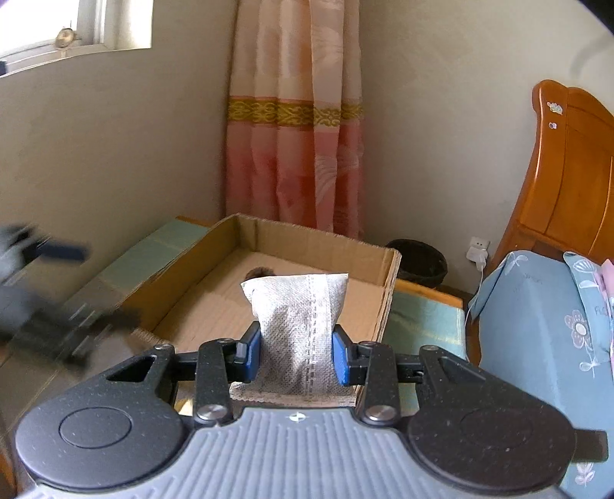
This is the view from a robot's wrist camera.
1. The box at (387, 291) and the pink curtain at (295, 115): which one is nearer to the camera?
the box
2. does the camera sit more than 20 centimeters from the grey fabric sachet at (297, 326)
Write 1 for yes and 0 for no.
0
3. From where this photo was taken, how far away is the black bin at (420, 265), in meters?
about 1.075 meters
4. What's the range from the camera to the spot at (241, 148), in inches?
about 27.1 inches
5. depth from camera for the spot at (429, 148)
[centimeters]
about 88.3 centimeters
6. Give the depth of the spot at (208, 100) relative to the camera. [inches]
about 22.8 inches
